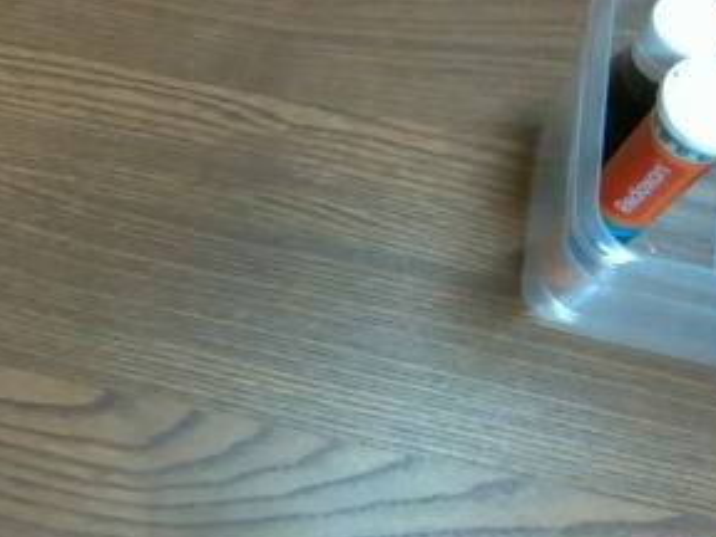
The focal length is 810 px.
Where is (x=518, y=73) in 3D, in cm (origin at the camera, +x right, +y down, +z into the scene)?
(8.1, -10.1, 43.0)

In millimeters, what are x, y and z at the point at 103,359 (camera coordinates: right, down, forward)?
(-113, 40, 346)

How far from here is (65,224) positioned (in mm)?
366

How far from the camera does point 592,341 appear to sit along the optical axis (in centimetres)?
38.1

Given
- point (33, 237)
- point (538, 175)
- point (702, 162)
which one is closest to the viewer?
point (702, 162)

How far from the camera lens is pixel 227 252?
0.372m

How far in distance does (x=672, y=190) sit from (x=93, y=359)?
24.1cm

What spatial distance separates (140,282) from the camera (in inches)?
14.21

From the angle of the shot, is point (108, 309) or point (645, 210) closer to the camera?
point (645, 210)

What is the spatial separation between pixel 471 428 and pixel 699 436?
10.3 cm

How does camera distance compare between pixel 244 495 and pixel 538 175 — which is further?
pixel 538 175

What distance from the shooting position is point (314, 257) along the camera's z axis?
37.7cm

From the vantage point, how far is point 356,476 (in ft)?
1.128

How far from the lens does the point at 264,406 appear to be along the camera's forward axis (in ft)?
1.144

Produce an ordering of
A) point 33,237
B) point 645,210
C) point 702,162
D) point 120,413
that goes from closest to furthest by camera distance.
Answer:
1. point 702,162
2. point 645,210
3. point 120,413
4. point 33,237

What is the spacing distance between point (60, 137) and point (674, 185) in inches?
10.67

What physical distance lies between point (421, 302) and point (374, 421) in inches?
2.37

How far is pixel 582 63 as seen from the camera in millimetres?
323

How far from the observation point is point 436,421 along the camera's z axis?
35.7 cm

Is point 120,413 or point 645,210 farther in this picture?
point 120,413

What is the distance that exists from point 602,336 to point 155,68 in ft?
0.825

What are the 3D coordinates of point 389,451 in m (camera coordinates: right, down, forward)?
(0.013, 0.079, 0.350)

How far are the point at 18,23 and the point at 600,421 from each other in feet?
1.125
